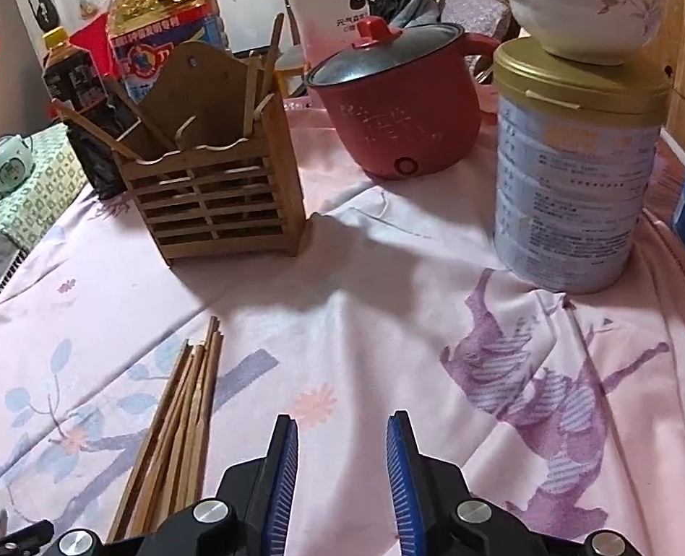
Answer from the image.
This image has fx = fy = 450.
- So how far away from us is the point at (350, 447) in this picture, in centimeters?
- 25.8cm
- How much farther away does the point at (406, 237) sit than the point at (635, 388), in centimeters?
- 15.3cm
- Measure the counter located at (594, 502) to the point at (646, 122), straight line. In centimeters, please.
- 23.0cm
- What depth does the camera see the point at (646, 122) at, in centimeters?
- 21.8cm
- Can you estimate how far the point at (183, 274) is from the point at (350, 447), in centimeters?
- 24.9cm
